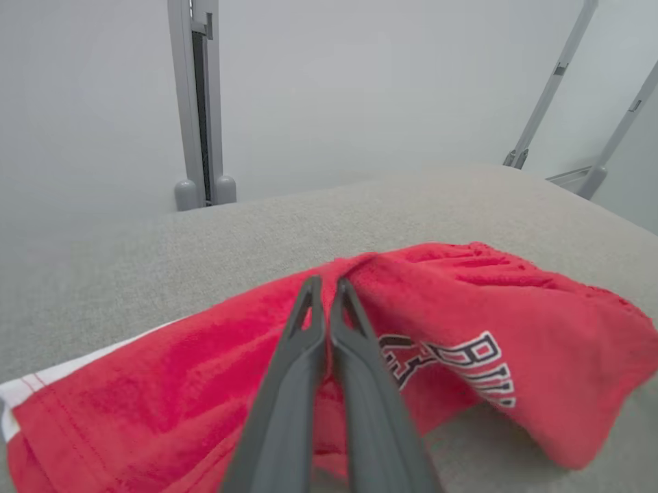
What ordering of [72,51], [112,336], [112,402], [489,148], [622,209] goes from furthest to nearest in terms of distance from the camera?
[489,148]
[622,209]
[72,51]
[112,336]
[112,402]

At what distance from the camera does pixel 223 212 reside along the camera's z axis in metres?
0.35

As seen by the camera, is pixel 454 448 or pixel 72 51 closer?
pixel 454 448

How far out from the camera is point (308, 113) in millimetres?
685

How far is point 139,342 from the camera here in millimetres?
184

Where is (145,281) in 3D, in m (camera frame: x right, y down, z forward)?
(-0.135, 0.026, 0.246)

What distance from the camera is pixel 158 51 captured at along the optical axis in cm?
49.9

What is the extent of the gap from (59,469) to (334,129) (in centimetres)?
71.2

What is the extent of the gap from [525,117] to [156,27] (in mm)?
1095

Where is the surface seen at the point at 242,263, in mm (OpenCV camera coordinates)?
(-71, 14, 277)

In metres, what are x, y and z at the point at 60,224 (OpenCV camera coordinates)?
(-0.443, -0.037, 0.550)

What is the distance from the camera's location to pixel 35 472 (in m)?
0.14

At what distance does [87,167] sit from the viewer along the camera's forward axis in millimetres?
530

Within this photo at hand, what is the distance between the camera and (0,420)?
0.15 meters

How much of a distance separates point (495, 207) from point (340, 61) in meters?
0.42

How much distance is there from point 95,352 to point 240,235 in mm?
155

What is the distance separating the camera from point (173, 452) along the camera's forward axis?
0.14 meters

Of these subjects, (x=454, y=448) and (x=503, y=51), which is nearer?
(x=454, y=448)

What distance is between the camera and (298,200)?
0.40 m

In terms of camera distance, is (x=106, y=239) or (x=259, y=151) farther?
(x=259, y=151)

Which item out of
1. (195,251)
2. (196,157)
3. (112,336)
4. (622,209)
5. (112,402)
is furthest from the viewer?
(622,209)

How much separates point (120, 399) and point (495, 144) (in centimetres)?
119.7

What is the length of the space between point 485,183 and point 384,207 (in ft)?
0.81
